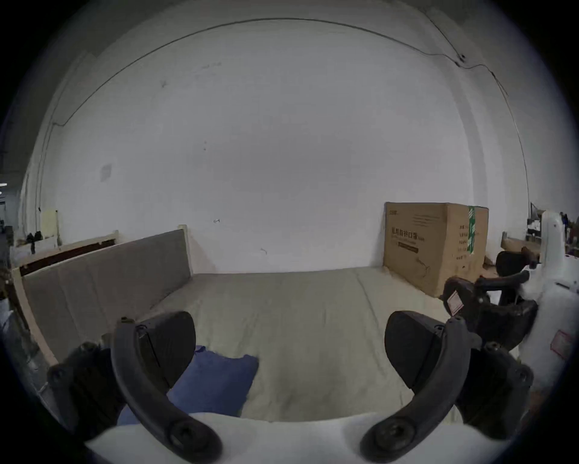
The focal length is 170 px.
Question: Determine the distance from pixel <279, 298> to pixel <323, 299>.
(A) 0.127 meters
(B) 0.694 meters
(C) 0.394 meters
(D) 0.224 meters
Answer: D

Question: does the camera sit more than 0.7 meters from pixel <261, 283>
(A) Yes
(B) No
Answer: A

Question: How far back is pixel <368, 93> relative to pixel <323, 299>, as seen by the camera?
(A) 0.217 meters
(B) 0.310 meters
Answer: A

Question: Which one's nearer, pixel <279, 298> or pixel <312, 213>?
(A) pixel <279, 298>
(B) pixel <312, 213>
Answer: A

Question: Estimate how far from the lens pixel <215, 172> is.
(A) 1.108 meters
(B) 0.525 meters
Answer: A

